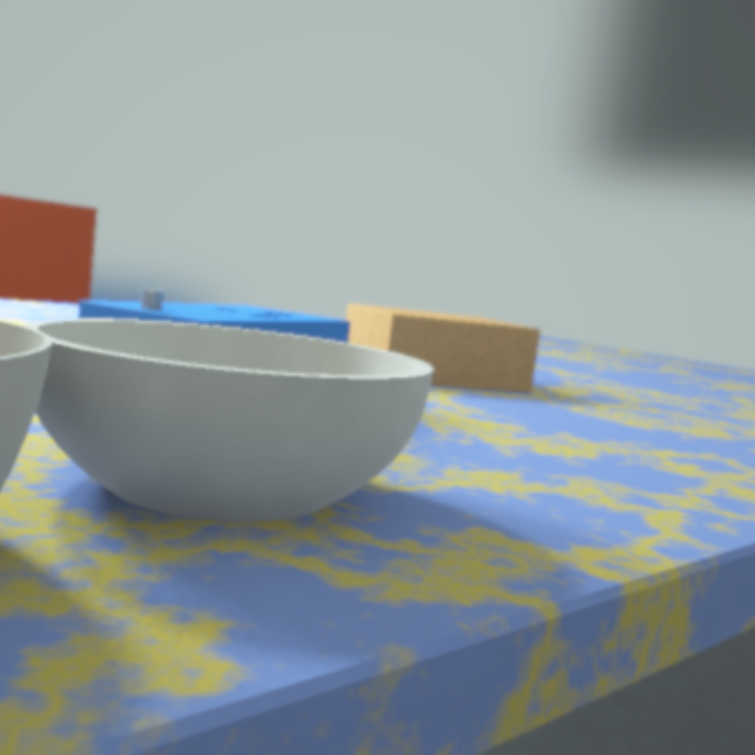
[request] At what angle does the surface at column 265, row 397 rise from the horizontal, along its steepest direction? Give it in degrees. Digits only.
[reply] 86
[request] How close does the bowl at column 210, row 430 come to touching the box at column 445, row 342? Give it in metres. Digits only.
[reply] 0.241
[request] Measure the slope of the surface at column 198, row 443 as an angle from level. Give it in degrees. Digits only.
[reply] 68
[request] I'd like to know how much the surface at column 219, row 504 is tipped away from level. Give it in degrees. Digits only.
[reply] 40
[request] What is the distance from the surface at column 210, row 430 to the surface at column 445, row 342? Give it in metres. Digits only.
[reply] 0.375
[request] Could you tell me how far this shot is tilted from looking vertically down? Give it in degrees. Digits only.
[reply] 83
